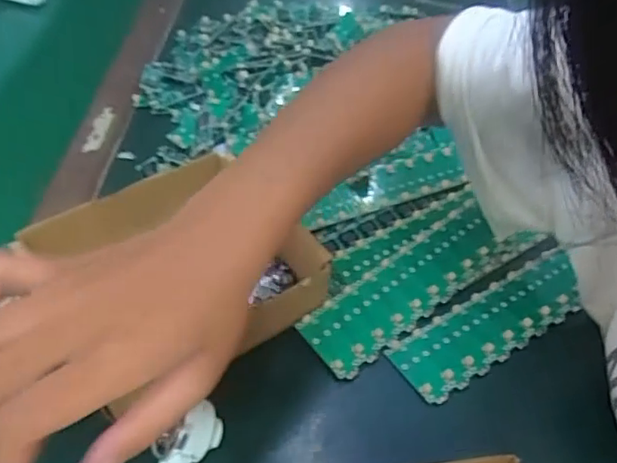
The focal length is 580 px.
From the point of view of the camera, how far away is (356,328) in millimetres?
397

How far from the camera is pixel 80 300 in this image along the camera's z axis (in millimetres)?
238

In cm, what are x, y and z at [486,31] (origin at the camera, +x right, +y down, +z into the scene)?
(10.9, -12.1, 36.4)

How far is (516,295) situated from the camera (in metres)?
0.43

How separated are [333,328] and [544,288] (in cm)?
16.5

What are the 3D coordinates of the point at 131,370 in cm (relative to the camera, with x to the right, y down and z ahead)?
(-7.0, 5.6, 23.2)

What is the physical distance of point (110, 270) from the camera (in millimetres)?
252

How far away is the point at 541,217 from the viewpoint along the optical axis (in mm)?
395

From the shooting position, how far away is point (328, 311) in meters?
0.40

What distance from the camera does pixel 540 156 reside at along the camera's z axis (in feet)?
1.19

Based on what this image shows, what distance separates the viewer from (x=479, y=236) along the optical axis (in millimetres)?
452

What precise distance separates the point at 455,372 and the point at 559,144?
158 millimetres

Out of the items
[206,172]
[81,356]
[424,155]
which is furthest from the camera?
[424,155]

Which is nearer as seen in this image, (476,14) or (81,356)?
(81,356)

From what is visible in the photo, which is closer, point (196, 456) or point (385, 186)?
point (196, 456)

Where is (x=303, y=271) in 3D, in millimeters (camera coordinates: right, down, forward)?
(-3, 29, 419)

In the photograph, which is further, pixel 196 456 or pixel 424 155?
pixel 424 155

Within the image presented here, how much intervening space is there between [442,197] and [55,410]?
34.6 centimetres

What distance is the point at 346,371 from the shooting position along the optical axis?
0.38 metres

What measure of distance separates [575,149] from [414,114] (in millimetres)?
102

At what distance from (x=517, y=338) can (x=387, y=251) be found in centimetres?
11.3

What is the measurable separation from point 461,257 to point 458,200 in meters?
0.06

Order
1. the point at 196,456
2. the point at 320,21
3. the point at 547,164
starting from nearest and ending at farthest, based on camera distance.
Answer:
the point at 196,456, the point at 547,164, the point at 320,21
